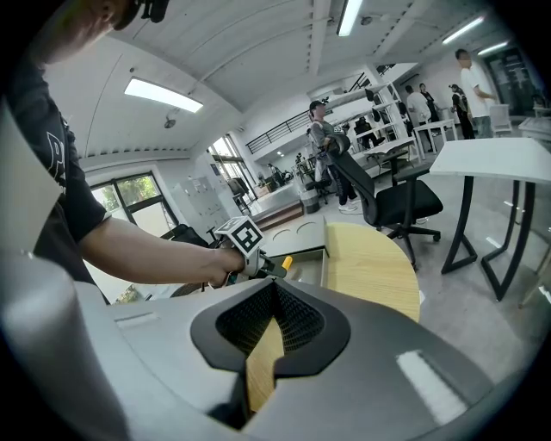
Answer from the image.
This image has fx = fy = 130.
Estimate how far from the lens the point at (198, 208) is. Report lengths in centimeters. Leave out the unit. 246
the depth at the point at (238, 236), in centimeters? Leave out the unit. 25
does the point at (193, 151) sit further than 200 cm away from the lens yes
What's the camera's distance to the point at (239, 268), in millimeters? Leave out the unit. 248
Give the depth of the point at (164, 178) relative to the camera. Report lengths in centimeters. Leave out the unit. 224
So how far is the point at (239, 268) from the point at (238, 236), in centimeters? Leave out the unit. 7
